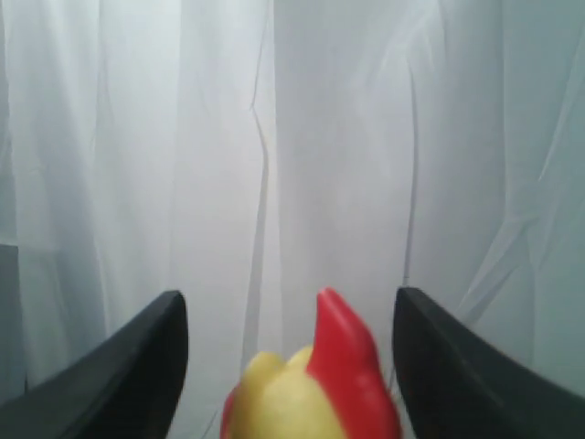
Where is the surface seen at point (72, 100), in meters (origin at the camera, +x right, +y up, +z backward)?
(-0.285, 0.131, -0.592)

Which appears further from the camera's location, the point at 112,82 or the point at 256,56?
the point at 112,82

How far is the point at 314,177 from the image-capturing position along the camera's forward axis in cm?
50.5

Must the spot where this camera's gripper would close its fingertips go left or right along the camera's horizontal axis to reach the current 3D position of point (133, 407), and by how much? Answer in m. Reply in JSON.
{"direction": "left", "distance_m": 0.030}

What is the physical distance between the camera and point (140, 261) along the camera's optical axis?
56.5 cm

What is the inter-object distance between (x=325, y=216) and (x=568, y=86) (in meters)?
0.27

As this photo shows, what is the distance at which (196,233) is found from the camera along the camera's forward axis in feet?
1.78

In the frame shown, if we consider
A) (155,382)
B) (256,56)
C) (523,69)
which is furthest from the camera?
(256,56)

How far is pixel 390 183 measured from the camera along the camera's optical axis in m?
0.48

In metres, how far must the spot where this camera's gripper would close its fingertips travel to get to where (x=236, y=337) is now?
0.43

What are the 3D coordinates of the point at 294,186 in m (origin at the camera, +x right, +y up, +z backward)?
(0.004, 0.016, -0.511)

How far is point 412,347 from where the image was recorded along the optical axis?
0.342ft

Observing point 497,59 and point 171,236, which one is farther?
point 171,236

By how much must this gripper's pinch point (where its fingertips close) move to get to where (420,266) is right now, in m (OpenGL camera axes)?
(0.134, -0.036, -0.355)

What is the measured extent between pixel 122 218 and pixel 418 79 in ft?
1.28

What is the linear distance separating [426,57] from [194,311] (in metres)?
0.39

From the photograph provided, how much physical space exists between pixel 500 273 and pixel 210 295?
320mm

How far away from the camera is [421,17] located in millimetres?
480

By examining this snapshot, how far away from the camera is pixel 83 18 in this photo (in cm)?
58.6

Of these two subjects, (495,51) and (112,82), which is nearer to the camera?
(495,51)

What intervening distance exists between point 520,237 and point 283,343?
0.901 ft

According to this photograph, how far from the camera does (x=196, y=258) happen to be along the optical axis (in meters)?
0.54

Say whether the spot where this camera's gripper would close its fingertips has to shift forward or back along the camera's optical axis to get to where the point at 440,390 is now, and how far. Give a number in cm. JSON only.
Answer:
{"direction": "back", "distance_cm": 3.1}

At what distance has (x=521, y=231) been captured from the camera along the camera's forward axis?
0.46 metres

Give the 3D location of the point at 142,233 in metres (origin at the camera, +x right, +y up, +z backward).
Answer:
(-0.186, -0.042, -0.564)

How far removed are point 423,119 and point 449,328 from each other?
1.358ft

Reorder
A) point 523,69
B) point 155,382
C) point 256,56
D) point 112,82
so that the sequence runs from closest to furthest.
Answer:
1. point 155,382
2. point 523,69
3. point 256,56
4. point 112,82
